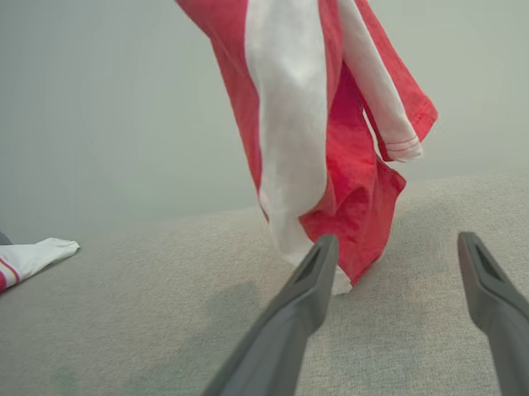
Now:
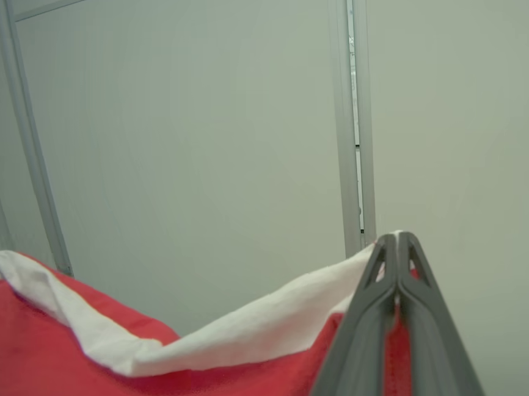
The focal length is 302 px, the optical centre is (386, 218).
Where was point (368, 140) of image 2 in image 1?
out of view
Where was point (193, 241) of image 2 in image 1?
[124, 81]
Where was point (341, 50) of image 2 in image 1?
out of view
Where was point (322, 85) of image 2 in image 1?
out of view
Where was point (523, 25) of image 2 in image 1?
out of view
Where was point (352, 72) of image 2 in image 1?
out of view
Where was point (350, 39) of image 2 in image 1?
out of view
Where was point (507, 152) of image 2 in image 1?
out of view
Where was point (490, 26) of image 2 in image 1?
out of view
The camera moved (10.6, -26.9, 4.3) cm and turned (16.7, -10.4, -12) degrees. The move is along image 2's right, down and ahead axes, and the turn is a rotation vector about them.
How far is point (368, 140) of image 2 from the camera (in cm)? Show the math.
In image 1: out of view, so can't triangulate
Depth: about 68.2 cm
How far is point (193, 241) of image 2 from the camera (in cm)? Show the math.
In image 1: (124, 81)
Lens distortion: too large to triangulate
Depth: about 80.6 cm
